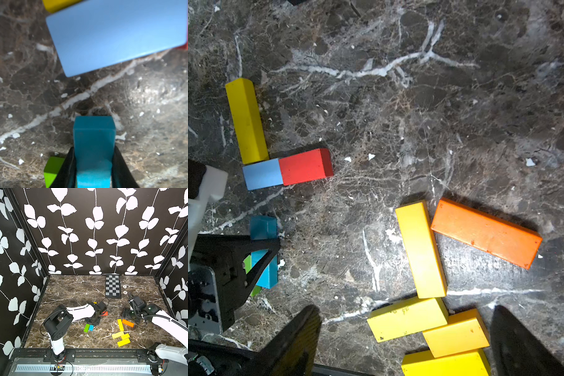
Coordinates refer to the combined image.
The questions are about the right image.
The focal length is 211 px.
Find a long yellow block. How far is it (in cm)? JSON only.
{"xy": [246, 120], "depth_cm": 24.6}
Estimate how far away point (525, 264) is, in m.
0.177
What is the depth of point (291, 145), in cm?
25.0
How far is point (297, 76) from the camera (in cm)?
23.2
